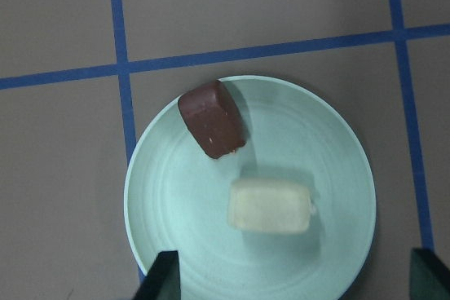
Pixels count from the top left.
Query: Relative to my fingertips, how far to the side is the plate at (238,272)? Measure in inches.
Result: Something like 1.4 in to the left.
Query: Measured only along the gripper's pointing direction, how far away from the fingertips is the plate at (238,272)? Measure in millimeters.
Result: Close to 149 mm.
